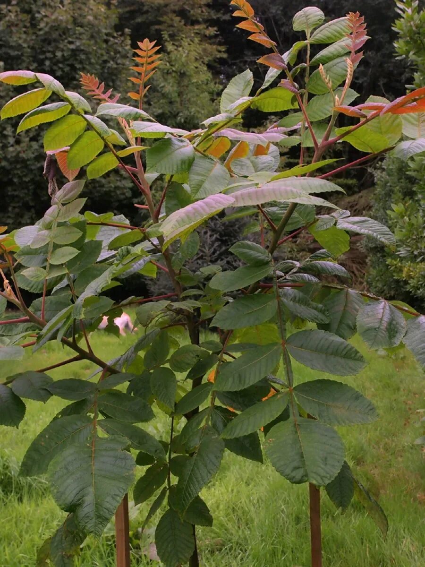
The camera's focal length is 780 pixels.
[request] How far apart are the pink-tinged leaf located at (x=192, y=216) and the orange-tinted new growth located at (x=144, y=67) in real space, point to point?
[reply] My estimate is 2.0 feet.
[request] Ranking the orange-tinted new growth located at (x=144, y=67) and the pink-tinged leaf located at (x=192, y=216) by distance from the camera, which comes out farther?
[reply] Farther: the orange-tinted new growth
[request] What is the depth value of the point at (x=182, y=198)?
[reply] It's roughly 4.6 feet from the lens.
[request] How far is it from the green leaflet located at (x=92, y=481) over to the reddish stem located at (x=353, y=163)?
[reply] That's roughly 2.2 feet.
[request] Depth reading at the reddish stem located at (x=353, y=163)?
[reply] Around 4.4 feet.
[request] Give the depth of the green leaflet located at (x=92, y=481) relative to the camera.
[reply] The green leaflet located at (x=92, y=481) sits about 3.7 feet away.
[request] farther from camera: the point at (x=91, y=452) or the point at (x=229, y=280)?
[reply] The point at (x=229, y=280), I'd say.
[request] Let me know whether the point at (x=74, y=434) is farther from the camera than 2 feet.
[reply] yep
